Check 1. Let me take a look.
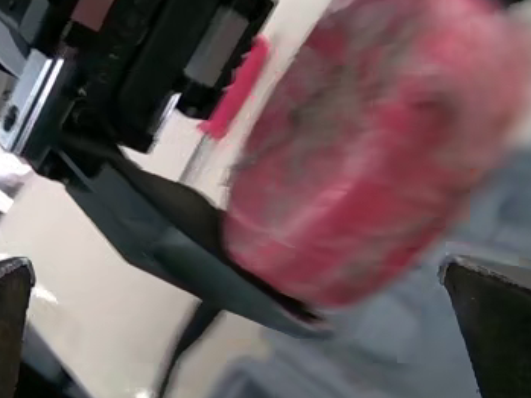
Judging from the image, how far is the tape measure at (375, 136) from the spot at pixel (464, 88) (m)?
0.012 m
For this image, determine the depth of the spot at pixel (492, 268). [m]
0.093 m or so.
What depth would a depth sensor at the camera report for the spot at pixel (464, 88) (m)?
Approximately 0.080 m.
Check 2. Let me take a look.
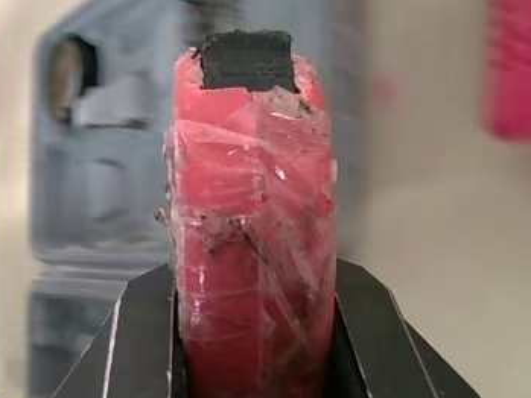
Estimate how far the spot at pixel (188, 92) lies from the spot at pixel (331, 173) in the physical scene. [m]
Just about 0.019 m.
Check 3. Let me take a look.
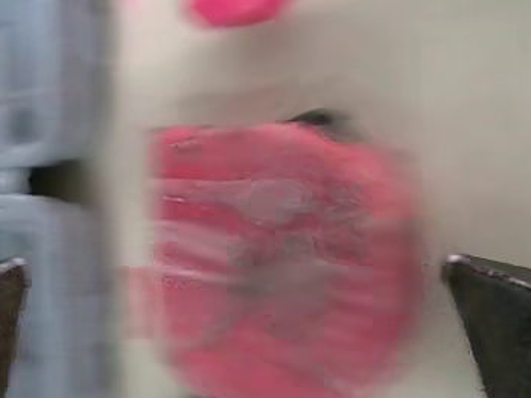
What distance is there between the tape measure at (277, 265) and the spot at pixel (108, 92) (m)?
roughly 0.079 m
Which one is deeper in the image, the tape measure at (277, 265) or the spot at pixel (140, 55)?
It would be the spot at pixel (140, 55).
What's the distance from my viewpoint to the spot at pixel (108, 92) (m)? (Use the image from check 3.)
The depth is 0.157 m.
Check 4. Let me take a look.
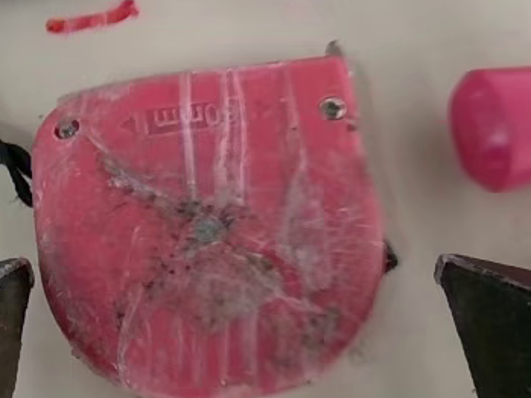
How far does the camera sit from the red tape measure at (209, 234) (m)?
Roughly 0.096 m from the viewpoint.
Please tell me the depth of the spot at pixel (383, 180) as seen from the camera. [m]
Roughly 0.120 m.
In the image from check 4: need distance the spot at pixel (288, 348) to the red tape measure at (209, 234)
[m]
~0.022 m
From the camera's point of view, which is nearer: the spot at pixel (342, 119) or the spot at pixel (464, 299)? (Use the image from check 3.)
That's the spot at pixel (464, 299).
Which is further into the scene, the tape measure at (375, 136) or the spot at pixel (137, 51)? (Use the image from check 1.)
The spot at pixel (137, 51) is further away.
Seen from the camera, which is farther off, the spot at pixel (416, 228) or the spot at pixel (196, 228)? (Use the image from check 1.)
The spot at pixel (196, 228) is deeper.
